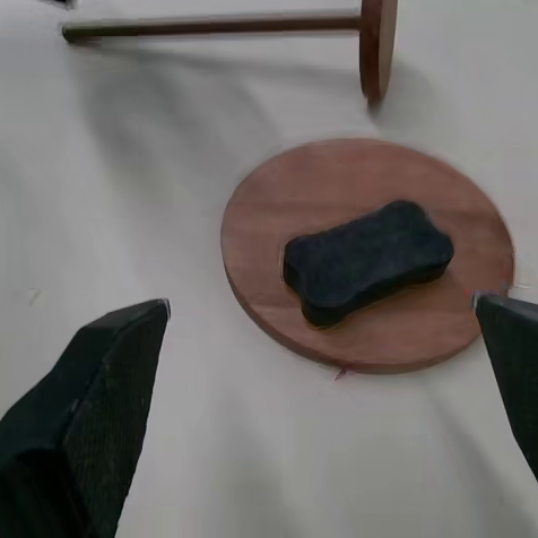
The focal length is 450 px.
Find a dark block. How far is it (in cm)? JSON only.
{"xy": [341, 268], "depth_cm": 18.0}
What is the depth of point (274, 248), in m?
0.211
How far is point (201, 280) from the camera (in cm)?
21.1
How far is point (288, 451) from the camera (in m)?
0.164
